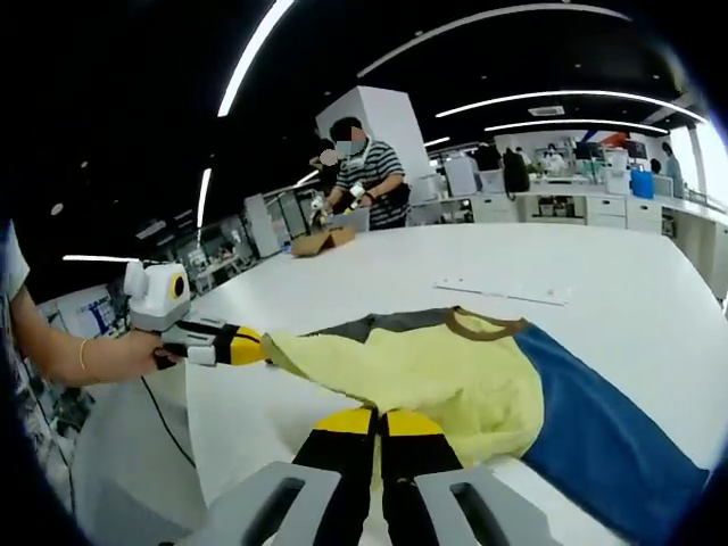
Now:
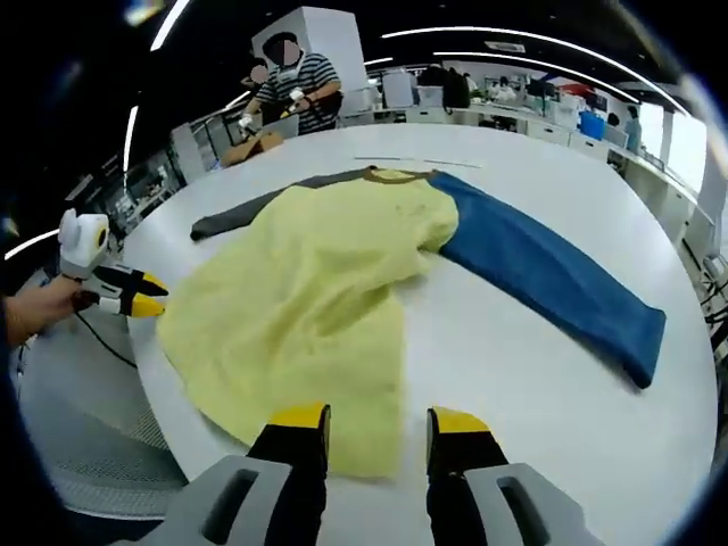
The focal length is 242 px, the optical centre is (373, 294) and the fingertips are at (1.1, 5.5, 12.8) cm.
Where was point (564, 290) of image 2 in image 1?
[629, 486]
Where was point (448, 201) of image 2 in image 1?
[535, 379]
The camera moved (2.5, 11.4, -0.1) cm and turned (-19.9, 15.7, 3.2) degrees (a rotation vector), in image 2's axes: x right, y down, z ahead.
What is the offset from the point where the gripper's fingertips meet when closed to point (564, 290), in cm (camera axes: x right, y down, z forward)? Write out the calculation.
In image 1: (629, 486)
Lens distortion: too large to triangulate
Estimated depth ≈ 15.3 cm
Right of the camera ≈ 15.7 cm
Down from the camera ≈ -0.3 cm
From the fingertips = (right, down, depth) − fingertips = (15.7, -0.3, 15.3) − (1.1, 5.5, 12.8) = (14.6, -5.8, 2.5) cm
Between the fingers? no
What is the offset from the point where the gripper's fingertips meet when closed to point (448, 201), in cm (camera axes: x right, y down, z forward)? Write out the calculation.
In image 1: (535, 379)
Lens distortion: too large to triangulate
Estimated depth ≈ 24.7 cm
Right of the camera ≈ 8.4 cm
Down from the camera ≈ -10.4 cm
From the fingertips = (right, down, depth) − fingertips = (8.4, -10.4, 24.7) − (1.1, 5.5, 12.8) = (7.3, -15.9, 11.9) cm
Between the fingers? no
